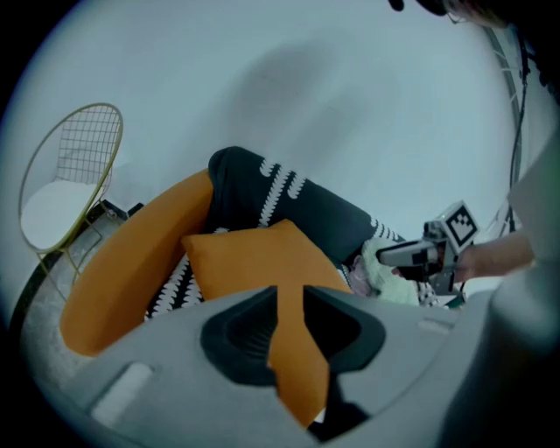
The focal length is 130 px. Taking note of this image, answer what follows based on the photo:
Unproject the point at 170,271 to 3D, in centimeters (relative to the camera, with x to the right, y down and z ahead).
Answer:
(-33.5, 14.3, 30.0)

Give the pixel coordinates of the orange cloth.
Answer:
(254, 258)

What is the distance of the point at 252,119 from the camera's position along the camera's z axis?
0.434 meters

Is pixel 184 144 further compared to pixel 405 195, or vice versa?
pixel 405 195

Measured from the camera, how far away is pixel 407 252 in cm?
18.3

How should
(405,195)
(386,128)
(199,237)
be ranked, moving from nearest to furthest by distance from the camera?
(199,237)
(386,128)
(405,195)

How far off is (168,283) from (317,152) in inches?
27.80

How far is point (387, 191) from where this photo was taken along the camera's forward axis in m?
0.597

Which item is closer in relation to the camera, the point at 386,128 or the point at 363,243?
the point at 386,128

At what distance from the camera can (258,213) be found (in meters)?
0.555

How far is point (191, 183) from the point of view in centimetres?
37.0

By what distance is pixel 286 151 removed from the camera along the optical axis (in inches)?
20.28

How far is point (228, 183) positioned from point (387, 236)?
95.7cm

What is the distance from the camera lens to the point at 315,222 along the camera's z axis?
61.7 centimetres

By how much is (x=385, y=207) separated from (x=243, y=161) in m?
0.780

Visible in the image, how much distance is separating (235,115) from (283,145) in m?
0.228

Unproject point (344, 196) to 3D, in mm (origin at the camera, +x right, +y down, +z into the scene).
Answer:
(299, -133, 629)

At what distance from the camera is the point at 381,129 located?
427 mm
